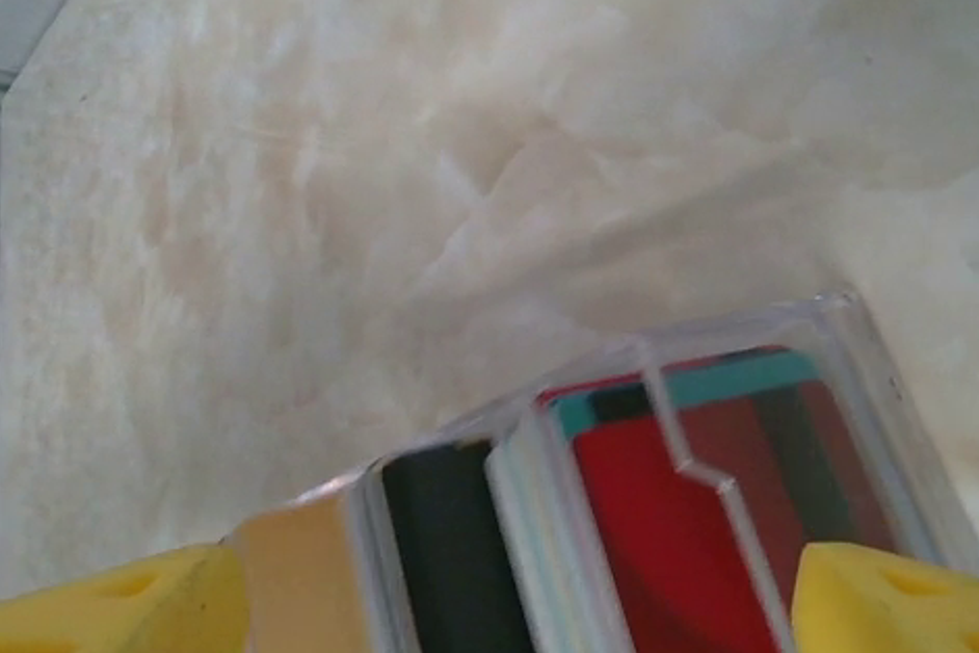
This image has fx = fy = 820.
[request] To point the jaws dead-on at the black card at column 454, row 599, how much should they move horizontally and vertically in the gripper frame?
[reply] 1.1 cm to the left, then 3.8 cm down.
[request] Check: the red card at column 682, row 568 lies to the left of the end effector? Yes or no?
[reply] No.
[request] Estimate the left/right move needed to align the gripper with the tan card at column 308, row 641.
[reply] 3.8 cm to the left.
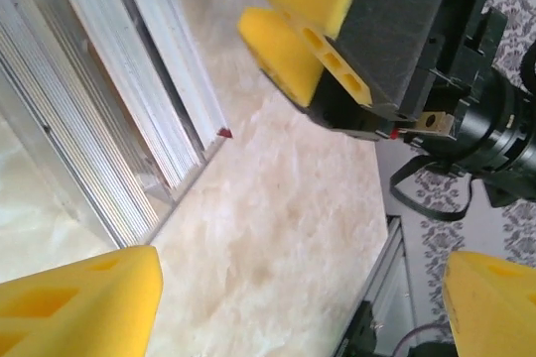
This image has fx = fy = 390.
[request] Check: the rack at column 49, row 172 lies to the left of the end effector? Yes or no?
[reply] Yes.
